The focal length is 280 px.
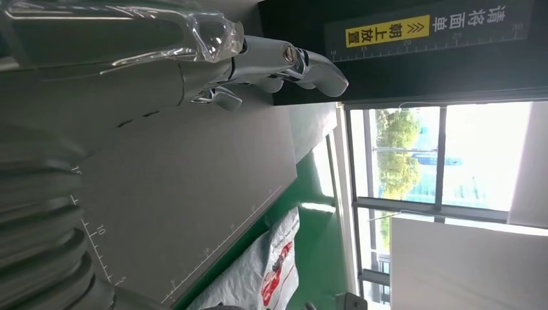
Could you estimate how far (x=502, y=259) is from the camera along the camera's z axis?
4.308 ft

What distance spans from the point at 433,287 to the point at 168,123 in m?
1.735

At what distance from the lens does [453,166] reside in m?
1.377

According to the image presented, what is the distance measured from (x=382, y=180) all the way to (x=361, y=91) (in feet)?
4.553

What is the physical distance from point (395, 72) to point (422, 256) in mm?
1500

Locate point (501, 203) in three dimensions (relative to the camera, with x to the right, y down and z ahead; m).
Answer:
(1.100, 0.221, 1.334)

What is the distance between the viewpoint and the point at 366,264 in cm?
179.8

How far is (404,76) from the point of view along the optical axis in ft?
0.921

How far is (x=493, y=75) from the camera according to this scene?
0.247 m

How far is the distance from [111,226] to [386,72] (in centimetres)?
28.2

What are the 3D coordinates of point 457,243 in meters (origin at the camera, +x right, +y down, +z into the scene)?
(0.916, 0.434, 1.384)

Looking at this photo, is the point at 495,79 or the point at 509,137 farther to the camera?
the point at 509,137

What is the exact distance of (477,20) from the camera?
0.238 m

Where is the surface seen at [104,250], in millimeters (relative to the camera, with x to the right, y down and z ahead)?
(-113, 62, 184)

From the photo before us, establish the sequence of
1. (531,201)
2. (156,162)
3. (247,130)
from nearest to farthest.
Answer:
(156,162) < (247,130) < (531,201)

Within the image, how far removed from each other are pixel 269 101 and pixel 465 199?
144.3 cm

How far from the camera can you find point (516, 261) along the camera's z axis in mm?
1291

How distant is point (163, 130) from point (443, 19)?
0.873 feet

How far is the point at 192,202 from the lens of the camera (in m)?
0.257

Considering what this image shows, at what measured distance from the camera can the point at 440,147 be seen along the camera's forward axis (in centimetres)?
138.2

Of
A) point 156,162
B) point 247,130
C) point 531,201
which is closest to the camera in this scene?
point 156,162

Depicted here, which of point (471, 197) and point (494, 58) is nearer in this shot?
point (494, 58)
